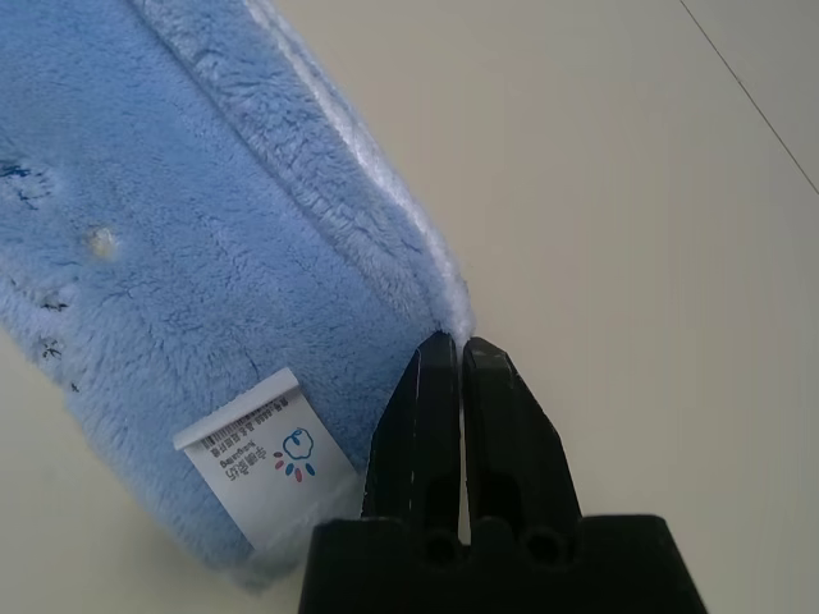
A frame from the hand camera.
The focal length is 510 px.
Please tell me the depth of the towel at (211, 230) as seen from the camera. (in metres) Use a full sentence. The distance between the lens and the towel at (211, 230) is 0.130 m.
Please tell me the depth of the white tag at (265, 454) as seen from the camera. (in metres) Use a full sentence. The distance between the lens and the white tag at (265, 454) is 0.123 m.
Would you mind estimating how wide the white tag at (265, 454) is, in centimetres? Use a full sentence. The width of the white tag at (265, 454) is 3.0 cm.
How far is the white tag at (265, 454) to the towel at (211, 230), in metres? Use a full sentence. The white tag at (265, 454) and the towel at (211, 230) are 0.058 m apart.
